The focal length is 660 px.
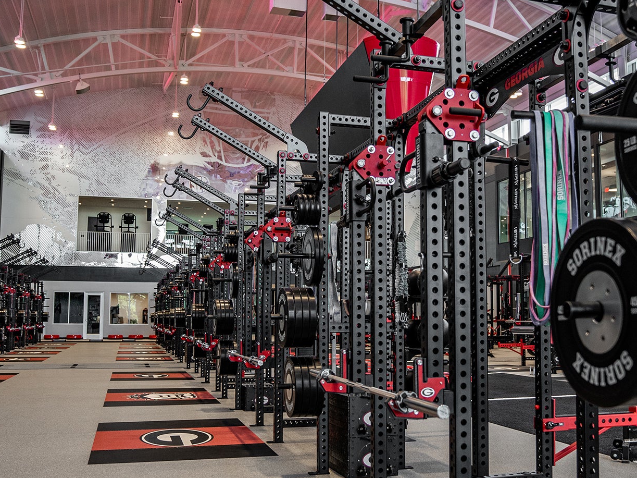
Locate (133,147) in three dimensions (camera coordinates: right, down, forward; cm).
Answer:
(-632, -313, 2363)

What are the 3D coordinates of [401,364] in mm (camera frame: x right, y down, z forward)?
(577, 865, 4522)

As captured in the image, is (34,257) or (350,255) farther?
(34,257)

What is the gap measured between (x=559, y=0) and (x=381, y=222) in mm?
1308

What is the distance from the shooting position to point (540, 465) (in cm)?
335

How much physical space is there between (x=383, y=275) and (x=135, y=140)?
21507mm

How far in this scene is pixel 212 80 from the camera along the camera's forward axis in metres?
21.6

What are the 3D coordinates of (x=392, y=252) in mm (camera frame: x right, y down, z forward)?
(587, 103, 5198)

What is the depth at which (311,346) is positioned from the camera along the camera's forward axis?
16.4 feet

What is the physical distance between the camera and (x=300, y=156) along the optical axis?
5513 mm

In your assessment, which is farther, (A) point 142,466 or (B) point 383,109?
(A) point 142,466

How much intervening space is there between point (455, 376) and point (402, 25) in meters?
1.79

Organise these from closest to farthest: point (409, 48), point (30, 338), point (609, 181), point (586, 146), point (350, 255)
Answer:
1. point (586, 146)
2. point (409, 48)
3. point (350, 255)
4. point (609, 181)
5. point (30, 338)

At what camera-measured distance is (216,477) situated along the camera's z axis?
4.11m

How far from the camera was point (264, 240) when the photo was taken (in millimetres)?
6030

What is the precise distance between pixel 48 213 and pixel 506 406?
1996 cm

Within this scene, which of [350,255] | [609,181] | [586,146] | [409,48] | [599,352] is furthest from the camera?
[609,181]

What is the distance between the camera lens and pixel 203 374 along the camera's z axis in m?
10.7

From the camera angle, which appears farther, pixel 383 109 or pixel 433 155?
pixel 383 109

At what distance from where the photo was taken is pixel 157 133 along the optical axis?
23.6 m

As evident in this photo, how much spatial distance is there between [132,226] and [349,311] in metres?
22.0

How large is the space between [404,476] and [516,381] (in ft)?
19.6

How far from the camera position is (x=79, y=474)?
420 centimetres
